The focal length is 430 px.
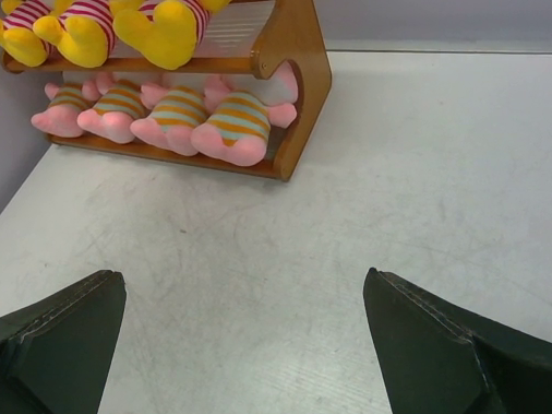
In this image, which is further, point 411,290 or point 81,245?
point 81,245

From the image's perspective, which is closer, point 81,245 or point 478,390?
point 478,390

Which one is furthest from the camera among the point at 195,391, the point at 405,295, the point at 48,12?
the point at 48,12

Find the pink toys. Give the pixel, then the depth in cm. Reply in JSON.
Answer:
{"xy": [170, 111], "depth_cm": 57.5}

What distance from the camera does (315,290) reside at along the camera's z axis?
473 millimetres

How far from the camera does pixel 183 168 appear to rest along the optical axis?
2.103 ft

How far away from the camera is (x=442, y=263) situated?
448 mm

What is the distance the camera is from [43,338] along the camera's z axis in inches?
3.42

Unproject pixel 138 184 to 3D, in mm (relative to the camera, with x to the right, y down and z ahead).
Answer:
(-214, -35, 655)

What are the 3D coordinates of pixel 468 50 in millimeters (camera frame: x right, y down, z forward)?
(257, -209, 599)

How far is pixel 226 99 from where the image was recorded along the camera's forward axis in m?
0.549

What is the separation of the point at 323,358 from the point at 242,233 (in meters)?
0.188

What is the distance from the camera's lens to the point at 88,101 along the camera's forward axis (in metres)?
0.696

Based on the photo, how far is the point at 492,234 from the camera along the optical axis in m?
0.449

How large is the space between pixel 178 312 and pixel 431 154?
35.6 centimetres

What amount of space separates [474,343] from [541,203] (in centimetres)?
43.4

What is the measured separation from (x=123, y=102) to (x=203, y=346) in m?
0.384

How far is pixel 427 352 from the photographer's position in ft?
0.336

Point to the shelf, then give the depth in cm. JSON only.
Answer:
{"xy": [303, 62], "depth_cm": 54.3}
